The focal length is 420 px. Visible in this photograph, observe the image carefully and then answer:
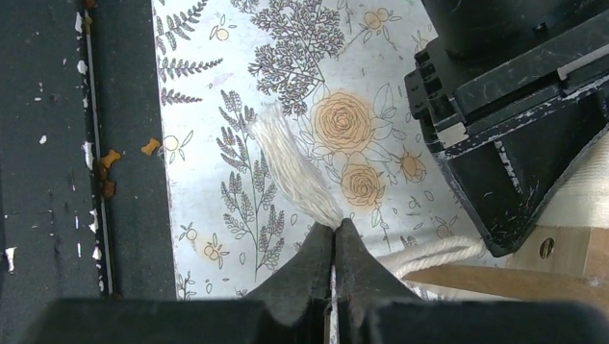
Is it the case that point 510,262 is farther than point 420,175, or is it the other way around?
point 420,175

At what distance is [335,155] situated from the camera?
0.261 metres

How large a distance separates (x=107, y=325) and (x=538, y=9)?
0.145 m

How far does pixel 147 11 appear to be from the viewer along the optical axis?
24.9 centimetres

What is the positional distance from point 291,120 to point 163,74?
0.078m

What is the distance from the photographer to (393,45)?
28.3 centimetres

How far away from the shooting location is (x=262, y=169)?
0.814 ft

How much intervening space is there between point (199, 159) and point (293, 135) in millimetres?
57

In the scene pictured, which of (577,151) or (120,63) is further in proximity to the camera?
(120,63)

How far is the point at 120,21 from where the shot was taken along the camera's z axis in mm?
243

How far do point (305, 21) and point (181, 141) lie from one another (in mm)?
111

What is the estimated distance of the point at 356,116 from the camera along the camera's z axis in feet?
0.881

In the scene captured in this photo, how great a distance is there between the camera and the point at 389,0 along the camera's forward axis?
0.947 ft

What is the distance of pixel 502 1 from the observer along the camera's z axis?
5.04 inches

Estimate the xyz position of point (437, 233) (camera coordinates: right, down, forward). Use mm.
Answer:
(88, 41, 270)

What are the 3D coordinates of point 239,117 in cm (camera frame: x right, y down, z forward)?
(-3.8, -3.2, 25.0)

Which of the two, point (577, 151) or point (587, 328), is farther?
point (577, 151)

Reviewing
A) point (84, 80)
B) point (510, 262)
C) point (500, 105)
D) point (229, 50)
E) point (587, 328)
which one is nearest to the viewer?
point (587, 328)

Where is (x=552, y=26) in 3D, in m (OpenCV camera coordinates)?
(0.080, -0.047, 0.128)

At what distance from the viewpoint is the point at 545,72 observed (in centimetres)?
12.7

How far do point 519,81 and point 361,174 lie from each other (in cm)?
14.1

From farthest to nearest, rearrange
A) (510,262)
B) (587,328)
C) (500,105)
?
1. (510,262)
2. (500,105)
3. (587,328)

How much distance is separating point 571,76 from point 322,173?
0.152m
